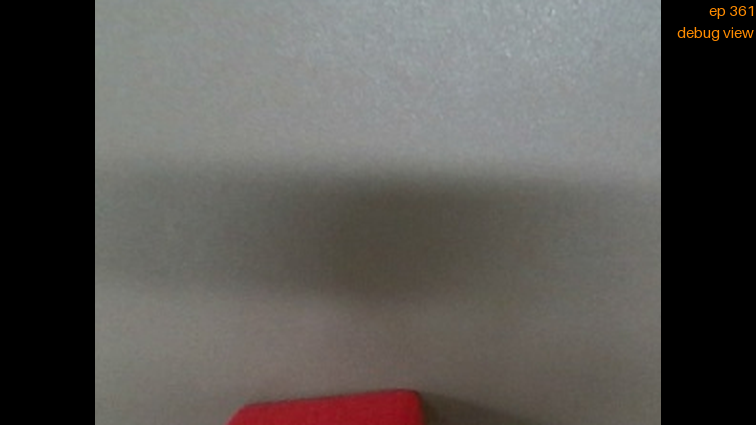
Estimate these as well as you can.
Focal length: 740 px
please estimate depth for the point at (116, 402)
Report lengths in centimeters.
Approx. 19.8 centimeters.
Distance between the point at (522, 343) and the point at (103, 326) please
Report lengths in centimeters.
Approx. 10.7 centimeters.
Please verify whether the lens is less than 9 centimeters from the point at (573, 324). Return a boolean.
False
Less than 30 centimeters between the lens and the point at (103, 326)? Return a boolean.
True
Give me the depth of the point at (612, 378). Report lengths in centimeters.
Approx. 18.3 centimeters.
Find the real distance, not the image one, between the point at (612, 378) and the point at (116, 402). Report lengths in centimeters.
Approx. 12.9 centimeters.
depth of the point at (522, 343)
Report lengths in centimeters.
Approx. 18.4 centimeters.
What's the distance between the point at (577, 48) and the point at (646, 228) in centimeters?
Approx. 4.6 centimeters.
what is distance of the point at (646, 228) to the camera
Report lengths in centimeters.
Approx. 17.6 centimeters.
